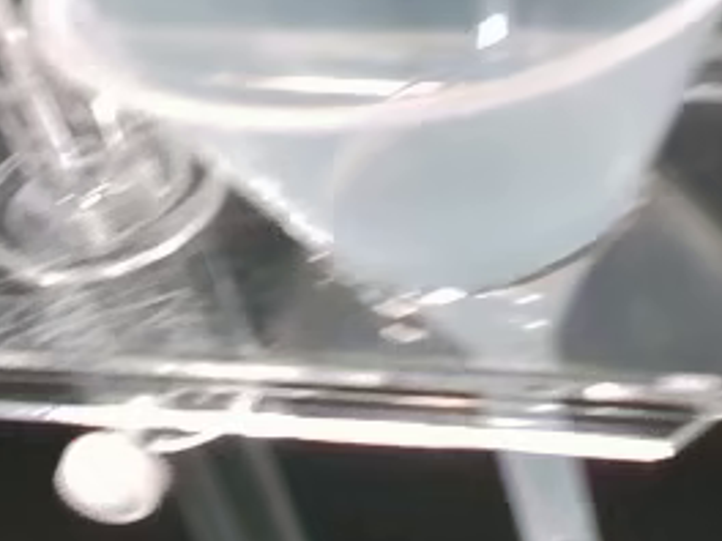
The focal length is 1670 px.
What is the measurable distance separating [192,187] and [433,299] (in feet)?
0.150

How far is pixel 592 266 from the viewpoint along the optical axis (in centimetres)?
19.6

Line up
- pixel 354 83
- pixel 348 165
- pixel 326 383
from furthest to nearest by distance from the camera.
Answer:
pixel 354 83 > pixel 326 383 > pixel 348 165

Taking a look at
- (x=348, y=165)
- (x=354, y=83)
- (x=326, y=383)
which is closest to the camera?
(x=348, y=165)

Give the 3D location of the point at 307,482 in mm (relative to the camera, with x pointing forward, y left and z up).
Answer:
(450, 14, -57)

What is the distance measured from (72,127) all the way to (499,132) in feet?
0.256

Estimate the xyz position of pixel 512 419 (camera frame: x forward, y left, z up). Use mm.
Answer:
(189, -17, -17)

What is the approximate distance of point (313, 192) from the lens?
0.181m

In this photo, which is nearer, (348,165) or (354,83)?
(348,165)

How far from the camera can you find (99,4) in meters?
0.202

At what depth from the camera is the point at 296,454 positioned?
18.06 inches

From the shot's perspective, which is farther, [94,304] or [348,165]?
[94,304]

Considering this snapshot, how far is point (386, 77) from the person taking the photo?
22.0cm

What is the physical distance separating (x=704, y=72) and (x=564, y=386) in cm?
5.8

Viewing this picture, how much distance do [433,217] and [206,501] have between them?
9.9 centimetres

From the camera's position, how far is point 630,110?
0.174 m

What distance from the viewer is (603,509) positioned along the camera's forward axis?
16.43 inches

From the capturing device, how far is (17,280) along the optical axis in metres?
0.223

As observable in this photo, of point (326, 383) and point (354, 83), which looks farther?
point (354, 83)

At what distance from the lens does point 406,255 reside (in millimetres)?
190

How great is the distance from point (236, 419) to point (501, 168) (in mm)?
49

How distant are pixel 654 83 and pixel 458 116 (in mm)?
23

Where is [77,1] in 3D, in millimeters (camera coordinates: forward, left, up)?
(199, 33, 31)
